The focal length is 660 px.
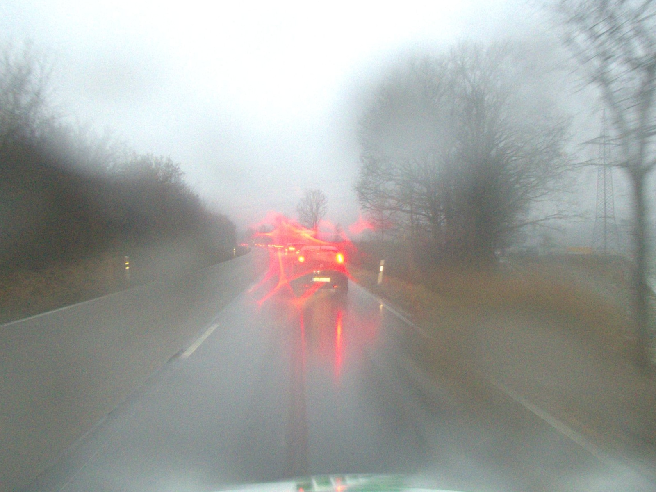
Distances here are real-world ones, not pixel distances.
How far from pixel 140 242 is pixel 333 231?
2660 cm

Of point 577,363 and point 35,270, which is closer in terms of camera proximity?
point 577,363

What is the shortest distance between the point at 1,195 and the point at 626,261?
848 inches

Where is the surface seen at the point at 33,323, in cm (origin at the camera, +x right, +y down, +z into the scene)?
(-570, 144, 1273)

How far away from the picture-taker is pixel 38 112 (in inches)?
991

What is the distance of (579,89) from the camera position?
12.8 m

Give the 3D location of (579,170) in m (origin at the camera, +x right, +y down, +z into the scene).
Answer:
(4.84, -1.38, 12.85)

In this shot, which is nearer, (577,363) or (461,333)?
(577,363)

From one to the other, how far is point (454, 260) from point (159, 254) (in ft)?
66.7

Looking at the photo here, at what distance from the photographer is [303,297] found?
18888mm

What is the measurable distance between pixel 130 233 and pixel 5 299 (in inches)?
880

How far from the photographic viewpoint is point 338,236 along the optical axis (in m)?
18.9

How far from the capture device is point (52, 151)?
1153 inches

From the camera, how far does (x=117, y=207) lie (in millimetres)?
38907

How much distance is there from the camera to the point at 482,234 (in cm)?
5694

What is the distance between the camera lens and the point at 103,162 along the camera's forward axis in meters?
37.4

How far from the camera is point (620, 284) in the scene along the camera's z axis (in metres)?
11.7

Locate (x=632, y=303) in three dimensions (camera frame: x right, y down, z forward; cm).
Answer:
(527, 94, 1156)

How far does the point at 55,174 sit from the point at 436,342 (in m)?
22.5

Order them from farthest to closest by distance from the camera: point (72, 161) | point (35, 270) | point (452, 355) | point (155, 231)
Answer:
point (155, 231) → point (72, 161) → point (35, 270) → point (452, 355)

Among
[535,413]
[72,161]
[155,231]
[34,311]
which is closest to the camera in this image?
[535,413]

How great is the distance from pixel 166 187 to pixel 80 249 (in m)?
20.8

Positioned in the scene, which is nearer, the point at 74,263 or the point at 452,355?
the point at 452,355
